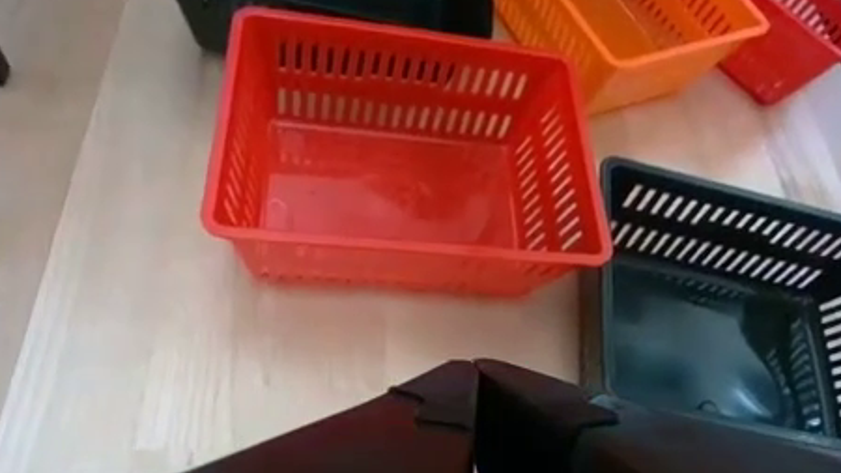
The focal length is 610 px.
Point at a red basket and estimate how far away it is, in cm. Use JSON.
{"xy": [404, 156], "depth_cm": 31.4}
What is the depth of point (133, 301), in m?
0.250
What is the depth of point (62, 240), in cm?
25.6
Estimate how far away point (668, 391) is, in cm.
28.0
